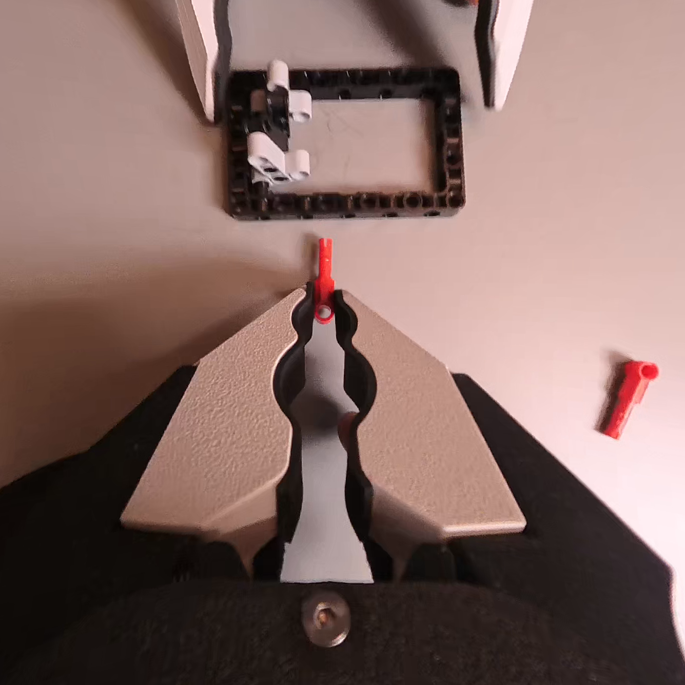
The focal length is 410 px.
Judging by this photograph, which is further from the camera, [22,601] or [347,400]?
[347,400]

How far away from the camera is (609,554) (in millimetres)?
62

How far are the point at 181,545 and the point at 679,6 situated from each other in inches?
10.11

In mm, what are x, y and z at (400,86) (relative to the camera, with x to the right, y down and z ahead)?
(22, -99, 156)

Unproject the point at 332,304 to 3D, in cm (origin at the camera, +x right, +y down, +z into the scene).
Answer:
(-0.4, -1.4, 14.8)

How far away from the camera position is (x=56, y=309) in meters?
0.153

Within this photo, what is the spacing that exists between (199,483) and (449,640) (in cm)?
4.3

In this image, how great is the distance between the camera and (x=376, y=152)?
162 millimetres

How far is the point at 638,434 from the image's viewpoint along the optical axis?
0.535 ft

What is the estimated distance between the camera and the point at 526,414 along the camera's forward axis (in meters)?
0.161

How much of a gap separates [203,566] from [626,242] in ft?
0.602

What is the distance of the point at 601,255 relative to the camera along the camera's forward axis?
0.165 m

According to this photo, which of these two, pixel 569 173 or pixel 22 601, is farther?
pixel 569 173

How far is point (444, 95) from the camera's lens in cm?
15.7

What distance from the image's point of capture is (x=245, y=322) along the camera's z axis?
6.18 inches

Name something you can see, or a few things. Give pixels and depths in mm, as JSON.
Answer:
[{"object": "red pin", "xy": [325, 269], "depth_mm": 150}]
